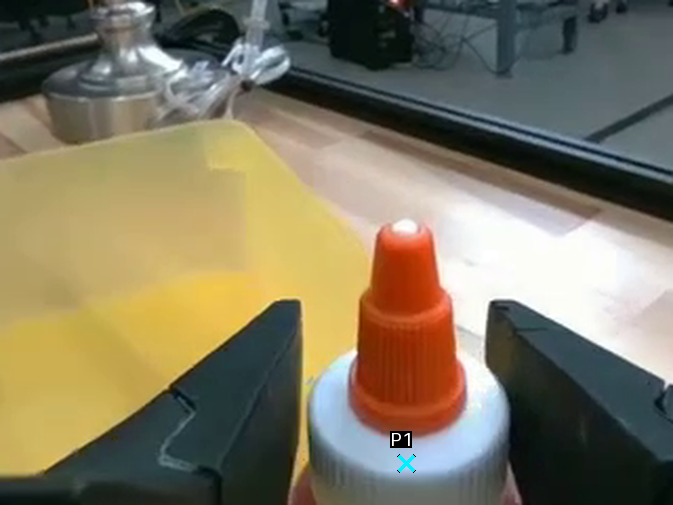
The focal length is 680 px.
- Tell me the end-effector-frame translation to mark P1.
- 0.3 cm to the left / 0.2 cm down / 2.8 cm back
